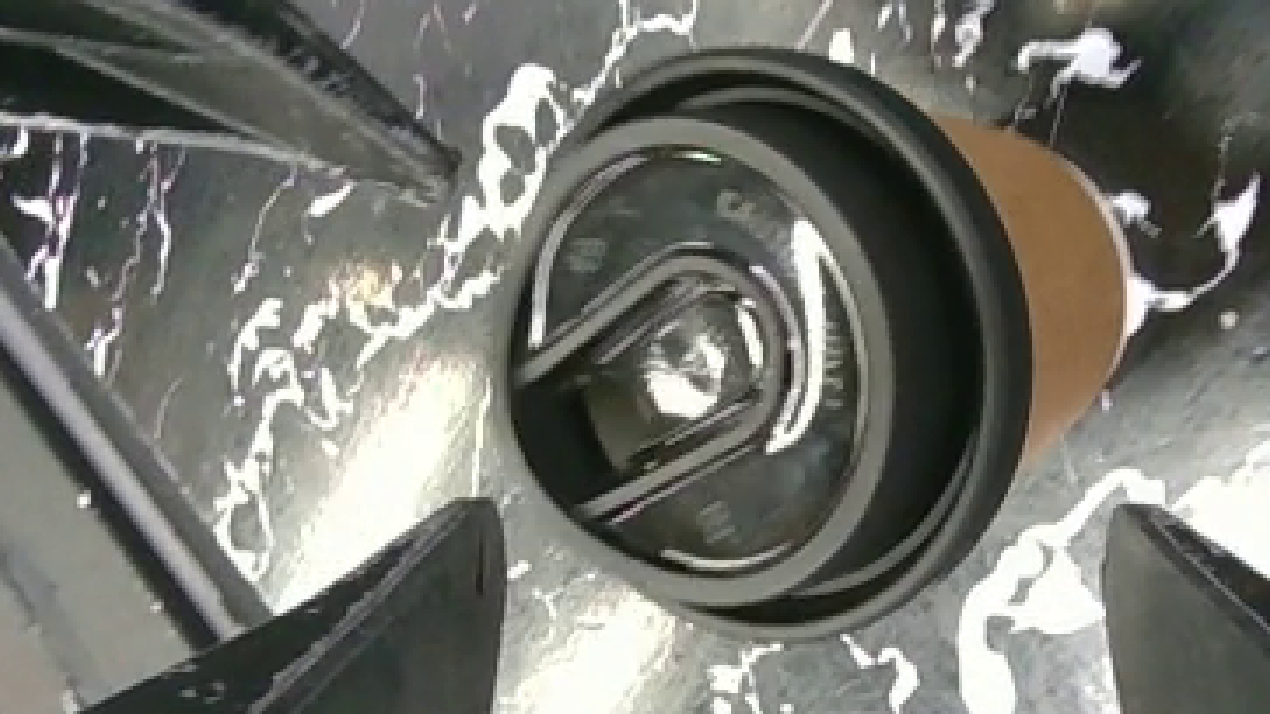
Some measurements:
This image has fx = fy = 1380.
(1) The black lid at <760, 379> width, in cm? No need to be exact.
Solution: 8 centimeters
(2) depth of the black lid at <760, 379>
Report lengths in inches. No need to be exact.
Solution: 7 inches
